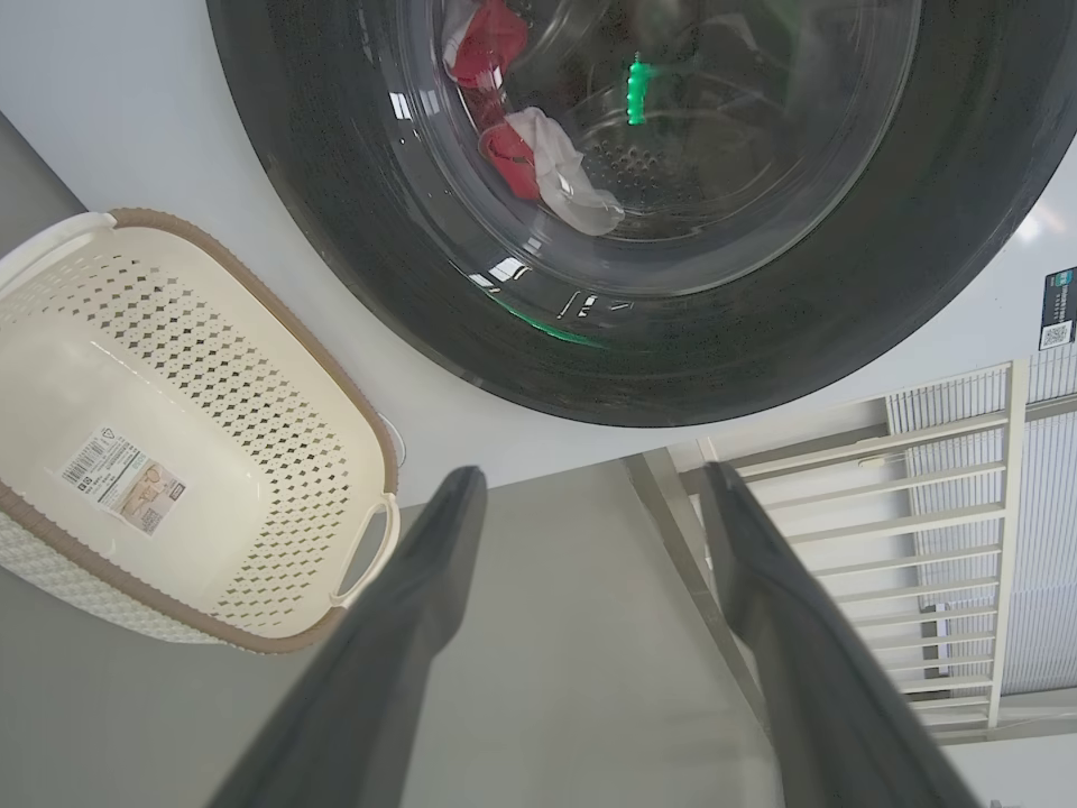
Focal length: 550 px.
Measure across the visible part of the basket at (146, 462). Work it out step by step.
True span ≈ 24.0 cm
Edges: (45, 589), (277, 299)
Span in the image = √((277 − 45)² + (589 − 299)²) = 371 px
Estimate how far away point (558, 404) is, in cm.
41.7
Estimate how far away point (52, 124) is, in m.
0.375
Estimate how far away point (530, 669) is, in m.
0.869
